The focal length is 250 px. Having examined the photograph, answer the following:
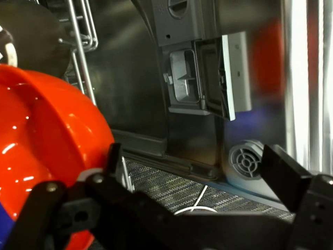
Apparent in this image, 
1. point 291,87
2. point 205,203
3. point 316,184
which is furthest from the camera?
point 205,203

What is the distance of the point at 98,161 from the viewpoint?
142 mm

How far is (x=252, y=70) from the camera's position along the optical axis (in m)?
0.30

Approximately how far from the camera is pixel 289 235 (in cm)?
7.7

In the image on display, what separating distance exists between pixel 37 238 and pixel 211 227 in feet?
0.18

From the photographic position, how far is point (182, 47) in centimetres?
37.2

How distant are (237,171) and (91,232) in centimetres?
26.2

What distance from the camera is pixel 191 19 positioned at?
1.103 feet

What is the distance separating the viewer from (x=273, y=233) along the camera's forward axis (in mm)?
88

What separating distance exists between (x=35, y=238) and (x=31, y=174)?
0.488 ft

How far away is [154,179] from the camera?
1.03m

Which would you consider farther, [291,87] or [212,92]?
[212,92]

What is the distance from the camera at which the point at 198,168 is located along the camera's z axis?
0.42 meters

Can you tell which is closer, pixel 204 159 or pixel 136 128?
pixel 204 159

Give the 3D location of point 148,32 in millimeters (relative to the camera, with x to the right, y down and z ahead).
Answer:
(-31, -159, 437)

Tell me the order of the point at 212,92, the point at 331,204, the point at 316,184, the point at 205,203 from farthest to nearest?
the point at 205,203 → the point at 212,92 → the point at 316,184 → the point at 331,204

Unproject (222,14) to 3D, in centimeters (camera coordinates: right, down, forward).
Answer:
(6.6, -13.3, 31.1)

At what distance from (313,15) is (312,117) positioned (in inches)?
3.95

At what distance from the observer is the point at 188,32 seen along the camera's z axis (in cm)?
34.7

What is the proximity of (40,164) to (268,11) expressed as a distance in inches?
10.55

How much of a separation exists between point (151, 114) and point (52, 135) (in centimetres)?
31.8

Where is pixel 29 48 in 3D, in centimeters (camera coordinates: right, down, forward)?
(-11.4, -6.3, 20.3)
